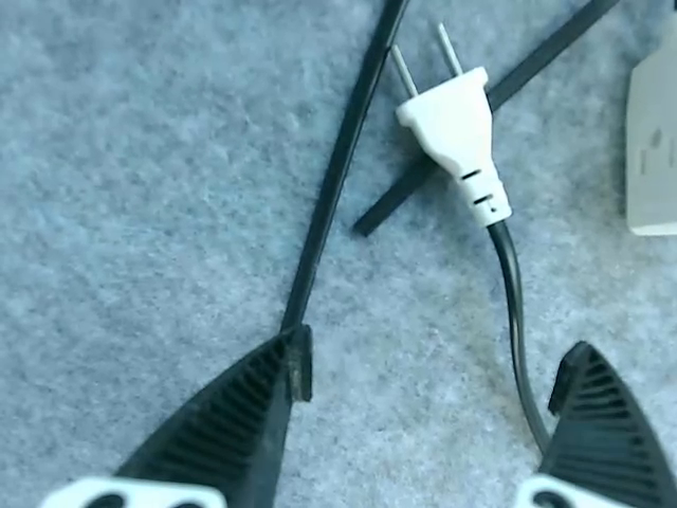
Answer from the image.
The surface at [337, 439] lies at roughly 14 cm from the camera.
The image puts the surface at [257, 43] at a depth of 13 cm.
The camera is separated from the surface at [368, 220] by 13 cm.
The z-distance from the camera to the surface at [103, 245] is 13 cm.
The depth at the surface at [420, 200] is 14 cm.
From the viewpoint of this photo, the surface at [366, 204] is 14 cm away.
Going straight from the surface at [337, 439] to the surface at [257, 43] covers 11 cm.
The image puts the surface at [95, 323] at a depth of 13 cm.
